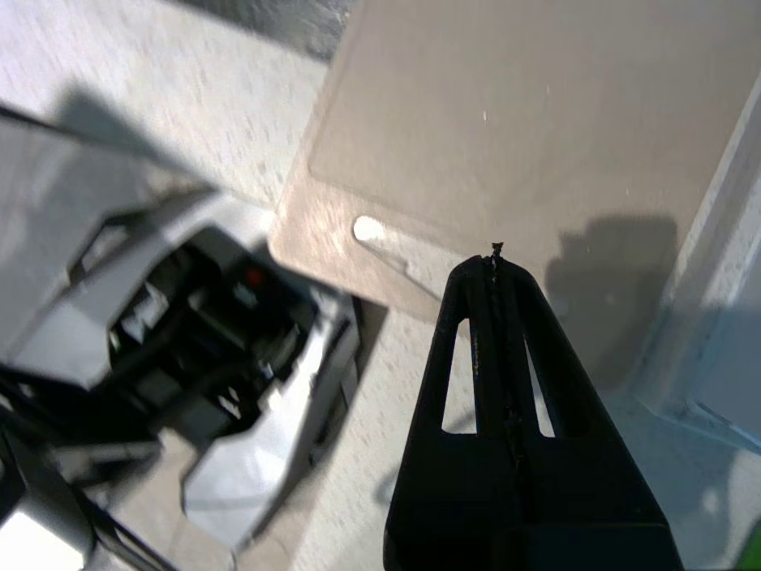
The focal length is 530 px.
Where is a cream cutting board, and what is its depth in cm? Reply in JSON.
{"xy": [535, 121], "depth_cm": 32.0}
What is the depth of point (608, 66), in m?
0.31
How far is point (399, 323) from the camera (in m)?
0.34
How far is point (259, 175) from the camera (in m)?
0.34
